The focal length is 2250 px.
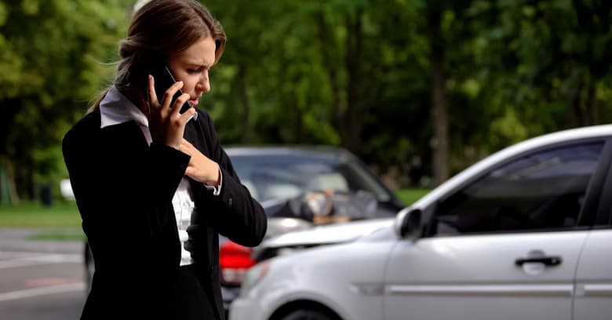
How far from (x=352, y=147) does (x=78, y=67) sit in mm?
9545

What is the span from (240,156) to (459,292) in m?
8.12

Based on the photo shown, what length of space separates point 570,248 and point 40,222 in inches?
1959

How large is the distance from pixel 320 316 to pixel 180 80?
707 cm

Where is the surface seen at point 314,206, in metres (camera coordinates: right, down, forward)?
(0.06, 0.37, 17.69)

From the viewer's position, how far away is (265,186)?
60.8ft

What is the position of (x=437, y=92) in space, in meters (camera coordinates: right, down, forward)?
(3.68, -1.90, 63.19)

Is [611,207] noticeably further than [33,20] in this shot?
No

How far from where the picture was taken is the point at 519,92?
32094mm

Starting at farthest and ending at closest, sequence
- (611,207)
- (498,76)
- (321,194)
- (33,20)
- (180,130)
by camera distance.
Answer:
(33,20) → (498,76) → (321,194) → (611,207) → (180,130)

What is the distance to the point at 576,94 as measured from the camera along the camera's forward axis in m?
30.1

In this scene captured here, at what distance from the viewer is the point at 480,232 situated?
11070mm

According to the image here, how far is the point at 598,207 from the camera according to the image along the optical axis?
10.2 meters

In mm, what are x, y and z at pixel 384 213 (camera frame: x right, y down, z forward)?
(647, 441, 18484)

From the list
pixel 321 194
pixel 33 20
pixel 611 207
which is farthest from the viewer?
pixel 33 20

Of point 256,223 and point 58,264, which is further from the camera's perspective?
point 58,264

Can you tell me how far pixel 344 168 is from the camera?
19406mm

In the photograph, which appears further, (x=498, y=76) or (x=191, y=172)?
(x=498, y=76)

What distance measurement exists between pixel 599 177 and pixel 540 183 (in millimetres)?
1691

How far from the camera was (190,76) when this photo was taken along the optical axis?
5.24 metres

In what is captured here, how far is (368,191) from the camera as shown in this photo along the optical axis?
63.1 feet

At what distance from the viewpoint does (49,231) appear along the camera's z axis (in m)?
51.8

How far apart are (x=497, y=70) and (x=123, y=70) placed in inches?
1153
